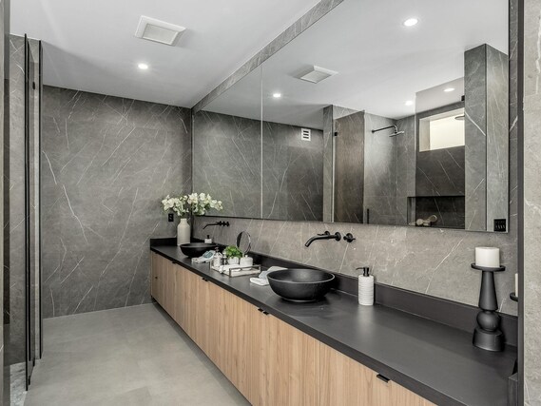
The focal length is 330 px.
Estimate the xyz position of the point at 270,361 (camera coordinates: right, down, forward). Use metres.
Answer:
(0.00, 0.86, 1.81)

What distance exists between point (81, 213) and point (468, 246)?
4.02 meters

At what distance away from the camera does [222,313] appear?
7.84 ft

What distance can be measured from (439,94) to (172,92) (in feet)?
10.7

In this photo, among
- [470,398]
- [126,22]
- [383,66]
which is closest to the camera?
[470,398]

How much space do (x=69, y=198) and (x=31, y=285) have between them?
1.39 m

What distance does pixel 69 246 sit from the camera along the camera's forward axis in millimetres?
3919

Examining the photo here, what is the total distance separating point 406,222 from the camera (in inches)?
67.6

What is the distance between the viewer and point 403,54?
176 centimetres

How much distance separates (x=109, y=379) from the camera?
2.53 metres

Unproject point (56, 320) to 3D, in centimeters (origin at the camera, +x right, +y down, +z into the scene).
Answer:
(-244, 134, 376)

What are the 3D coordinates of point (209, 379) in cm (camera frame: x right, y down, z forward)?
(-46, 135, 254)

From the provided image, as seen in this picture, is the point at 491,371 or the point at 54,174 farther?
the point at 54,174

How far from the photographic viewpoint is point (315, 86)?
2.37 m

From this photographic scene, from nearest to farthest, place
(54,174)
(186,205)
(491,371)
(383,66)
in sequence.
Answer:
(491,371) → (383,66) → (54,174) → (186,205)

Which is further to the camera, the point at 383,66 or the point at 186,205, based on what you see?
the point at 186,205

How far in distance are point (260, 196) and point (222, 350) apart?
1.37 m

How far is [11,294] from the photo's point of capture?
2202 mm

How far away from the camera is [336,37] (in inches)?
85.7

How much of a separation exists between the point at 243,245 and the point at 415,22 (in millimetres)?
2371

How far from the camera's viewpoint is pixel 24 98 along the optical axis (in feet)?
8.32

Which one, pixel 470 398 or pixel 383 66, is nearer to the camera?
pixel 470 398

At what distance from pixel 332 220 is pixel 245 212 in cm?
133
